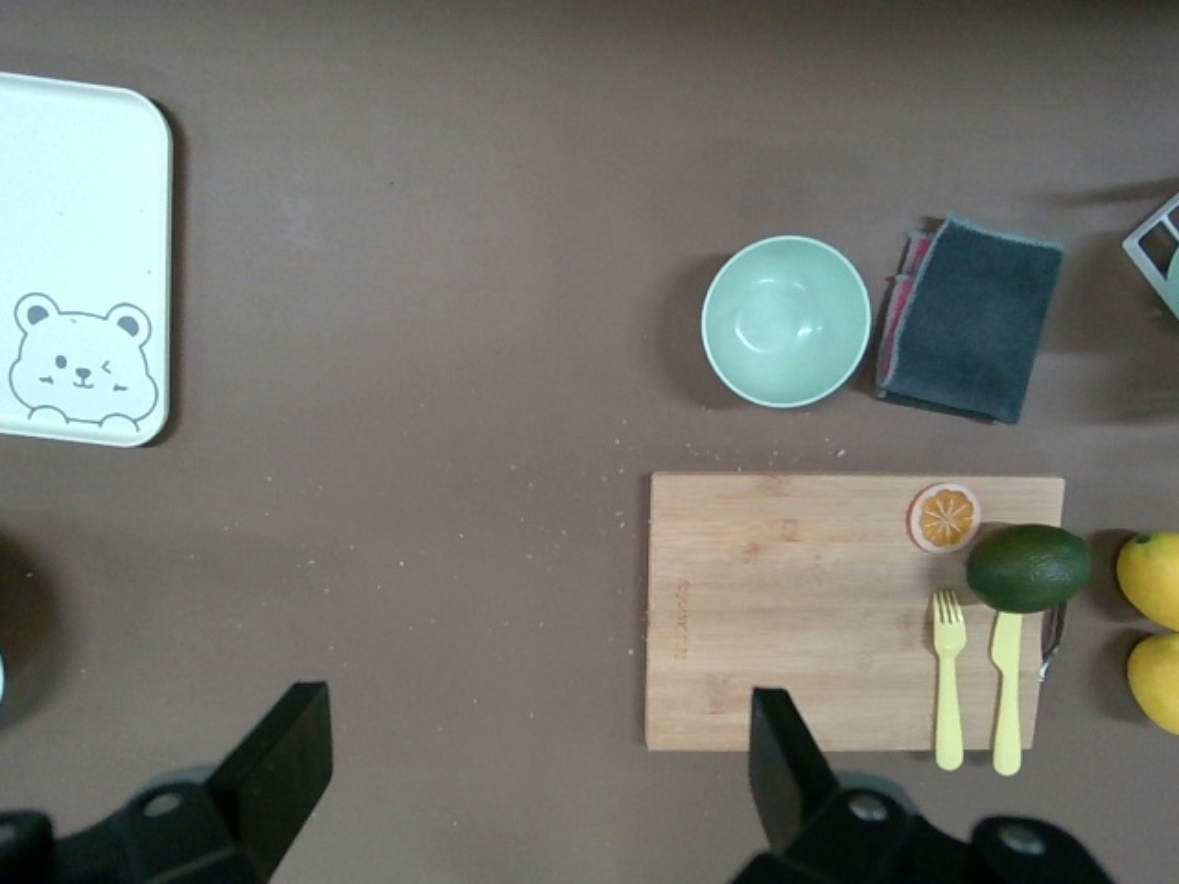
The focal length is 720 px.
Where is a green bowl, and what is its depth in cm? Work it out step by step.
Location: (787, 321)
Opposite edges: (700, 322), (872, 322)
Size in the image = 872 - 700 = 172 px
Physical size ≈ 11.9 cm
Distance = focal length · physical size / size in the image = 720 · 11.9 / 172 = 49.8 cm
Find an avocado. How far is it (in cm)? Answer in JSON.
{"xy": [1030, 568], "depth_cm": 51.0}
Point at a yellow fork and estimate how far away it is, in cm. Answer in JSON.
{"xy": [949, 678], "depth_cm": 58.0}
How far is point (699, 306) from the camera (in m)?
0.550
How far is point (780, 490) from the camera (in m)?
0.560
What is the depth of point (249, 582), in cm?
58.8
